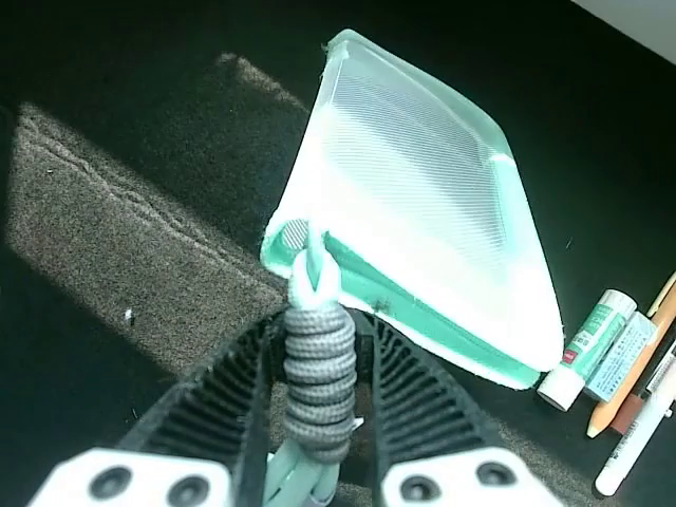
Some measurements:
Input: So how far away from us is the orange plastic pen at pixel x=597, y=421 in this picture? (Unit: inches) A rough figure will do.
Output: The depth is 12 in.
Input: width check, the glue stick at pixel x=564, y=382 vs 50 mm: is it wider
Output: No
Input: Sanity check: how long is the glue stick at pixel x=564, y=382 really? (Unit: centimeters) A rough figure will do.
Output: Around 9 cm, longest side.
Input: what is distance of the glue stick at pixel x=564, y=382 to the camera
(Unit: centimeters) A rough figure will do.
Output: About 30 cm from the camera.
